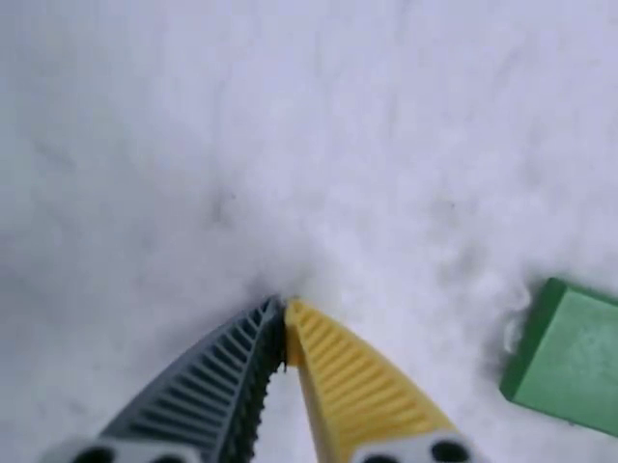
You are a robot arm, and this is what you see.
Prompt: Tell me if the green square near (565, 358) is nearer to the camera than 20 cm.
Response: Yes.

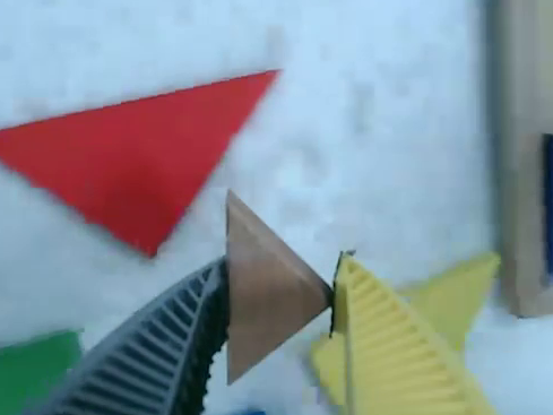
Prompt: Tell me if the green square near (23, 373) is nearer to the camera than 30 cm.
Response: Yes.

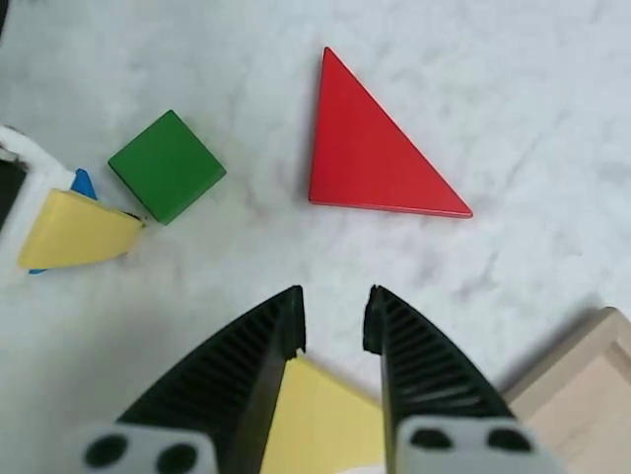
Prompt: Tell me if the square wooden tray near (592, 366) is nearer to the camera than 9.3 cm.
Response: No.

